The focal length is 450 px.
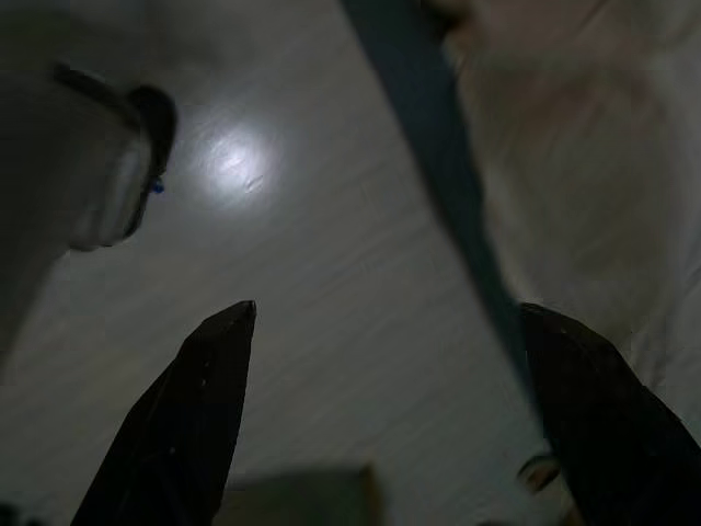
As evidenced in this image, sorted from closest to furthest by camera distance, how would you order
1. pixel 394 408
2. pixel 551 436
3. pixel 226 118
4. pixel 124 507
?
pixel 124 507 → pixel 551 436 → pixel 226 118 → pixel 394 408

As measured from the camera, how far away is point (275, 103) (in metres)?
0.58

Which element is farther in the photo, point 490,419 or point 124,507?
point 490,419

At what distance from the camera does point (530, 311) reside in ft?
0.36

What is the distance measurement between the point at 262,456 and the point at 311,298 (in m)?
0.32

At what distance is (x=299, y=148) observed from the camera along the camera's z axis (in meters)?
0.60

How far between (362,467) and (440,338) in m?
0.28

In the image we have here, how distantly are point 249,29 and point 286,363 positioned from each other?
0.48 meters

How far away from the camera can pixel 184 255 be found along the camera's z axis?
61.7 centimetres

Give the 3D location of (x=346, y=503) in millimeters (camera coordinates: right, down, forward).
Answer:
(-6, 458, 826)

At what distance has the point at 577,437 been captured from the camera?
0.08 m

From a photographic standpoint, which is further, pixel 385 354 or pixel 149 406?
pixel 385 354

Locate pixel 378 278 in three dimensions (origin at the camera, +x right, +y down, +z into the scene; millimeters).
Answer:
(45, 33, 707)

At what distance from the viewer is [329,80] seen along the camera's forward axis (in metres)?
0.58

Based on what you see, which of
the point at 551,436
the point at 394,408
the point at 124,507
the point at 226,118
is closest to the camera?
the point at 124,507

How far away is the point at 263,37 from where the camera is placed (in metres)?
0.55

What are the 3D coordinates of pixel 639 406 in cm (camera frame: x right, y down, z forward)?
(4.8, 2.4, 7.3)

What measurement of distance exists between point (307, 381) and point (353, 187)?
0.34 meters

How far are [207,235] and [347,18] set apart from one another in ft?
1.12

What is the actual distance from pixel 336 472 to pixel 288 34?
725 mm

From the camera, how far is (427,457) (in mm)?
850

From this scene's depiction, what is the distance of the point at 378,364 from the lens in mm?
778

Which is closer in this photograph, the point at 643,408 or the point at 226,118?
the point at 643,408
